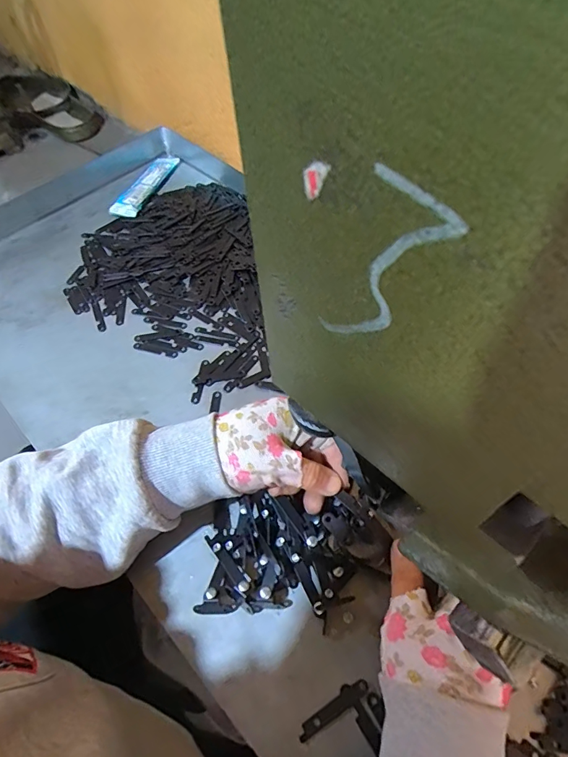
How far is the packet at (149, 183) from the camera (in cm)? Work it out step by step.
Edge pixels: (171, 156), (117, 217)
True size ≈ 11.7 cm
Apparent size = √((171 - 117)² + (217 - 156)²) = 81 px
Focal length ≈ 430 px
Depth = focal length × true size / apparent size = 430 × 11.7 / 81 = 62.1 cm
